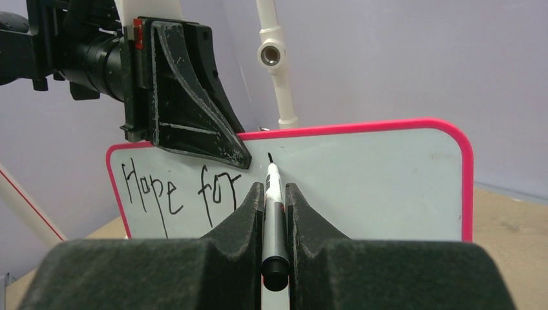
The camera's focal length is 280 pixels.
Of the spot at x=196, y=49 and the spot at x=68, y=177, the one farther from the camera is the spot at x=68, y=177.
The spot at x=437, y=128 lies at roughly 17.2 centimetres from the camera.
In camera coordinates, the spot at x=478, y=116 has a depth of 47.7 centimetres.
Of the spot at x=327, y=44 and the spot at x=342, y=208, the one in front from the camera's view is the spot at x=342, y=208.
